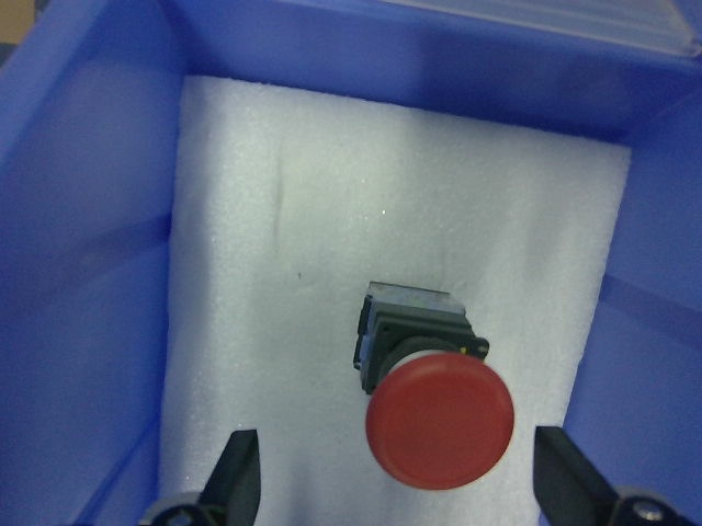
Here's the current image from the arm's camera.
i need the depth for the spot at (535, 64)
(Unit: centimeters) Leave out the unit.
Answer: 16.6
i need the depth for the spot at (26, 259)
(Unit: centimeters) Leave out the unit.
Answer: 11.8
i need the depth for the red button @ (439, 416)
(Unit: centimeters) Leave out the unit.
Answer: 12.8
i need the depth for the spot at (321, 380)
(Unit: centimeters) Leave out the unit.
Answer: 22.4
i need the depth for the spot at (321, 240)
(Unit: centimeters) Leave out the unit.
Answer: 20.6
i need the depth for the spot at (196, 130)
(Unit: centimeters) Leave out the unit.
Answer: 19.6
